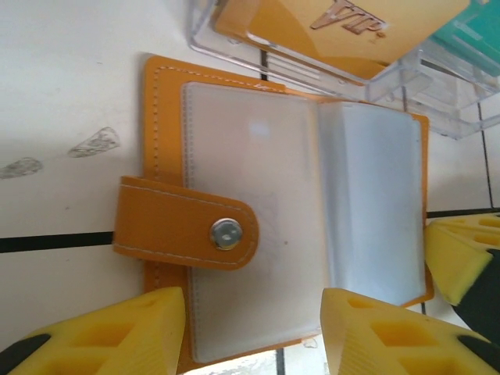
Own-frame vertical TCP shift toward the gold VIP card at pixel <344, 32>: up
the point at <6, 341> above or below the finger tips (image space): below
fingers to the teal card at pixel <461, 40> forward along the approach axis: 108 millimeters
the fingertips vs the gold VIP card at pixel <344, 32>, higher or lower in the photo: lower
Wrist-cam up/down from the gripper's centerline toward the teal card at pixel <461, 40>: up
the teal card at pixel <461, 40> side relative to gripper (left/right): right
